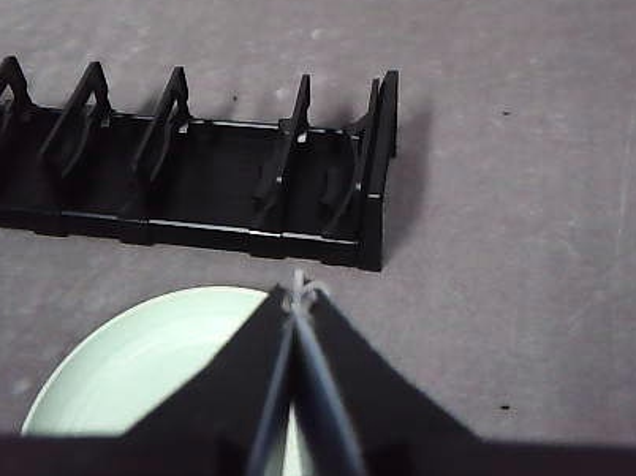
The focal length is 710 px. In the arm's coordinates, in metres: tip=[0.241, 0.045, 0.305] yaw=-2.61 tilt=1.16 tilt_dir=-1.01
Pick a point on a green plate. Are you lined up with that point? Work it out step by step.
Green plate: pixel (133, 381)
Going straight down, the gripper lands: below the picture
Error right in the picture ≈ -0.119 m
Error up in the picture ≈ 0.143 m
Picture right, in the arm's axes = (cos(yaw), sin(yaw)) = (cos(-2.61), sin(-2.61)) = (-0.862, -0.507)
Picture up, in the arm's axes = (-sin(yaw), cos(yaw)) = (0.507, -0.862)
Move = error right × picture right + error up × picture up = -0.119 × (-0.862, -0.507) + 0.143 × (0.507, -0.862) = (0.175, -0.063) m
New position = tip + move = (0.241, 0.045) + (0.175, -0.063) = (0.416, -0.018) m
Distance to move = √(0.175² + (-0.063)²) = 0.186 m
Lined up (within 0.02 m)? 0.186 ≥ 0.02, so no
